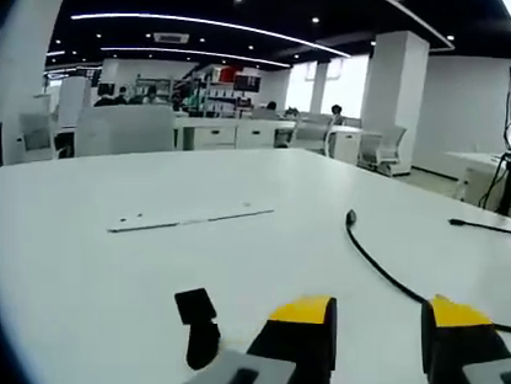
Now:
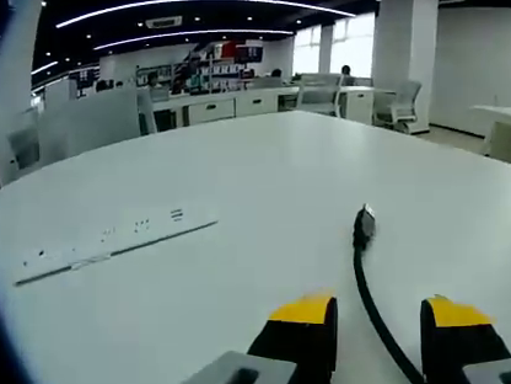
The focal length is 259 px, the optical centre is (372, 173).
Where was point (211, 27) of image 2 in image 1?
[214, 50]
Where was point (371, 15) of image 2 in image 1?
[365, 57]
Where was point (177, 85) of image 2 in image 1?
[176, 102]
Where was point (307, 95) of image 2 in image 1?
[301, 131]
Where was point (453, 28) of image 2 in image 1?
[442, 75]
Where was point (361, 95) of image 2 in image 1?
[349, 136]
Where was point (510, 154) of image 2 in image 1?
[481, 198]
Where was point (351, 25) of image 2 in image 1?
[345, 65]
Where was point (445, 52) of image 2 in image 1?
[431, 98]
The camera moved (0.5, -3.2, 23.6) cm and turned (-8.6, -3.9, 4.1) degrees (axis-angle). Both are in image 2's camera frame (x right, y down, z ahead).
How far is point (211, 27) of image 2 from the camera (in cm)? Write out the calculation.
In image 1: (214, 50)
Lens distortion: too large to triangulate
Depth by eye ≈ 460.0 cm
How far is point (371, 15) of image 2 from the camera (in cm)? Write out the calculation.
In image 1: (365, 57)
Lens distortion: too large to triangulate
Depth by eye ≈ 503.3 cm
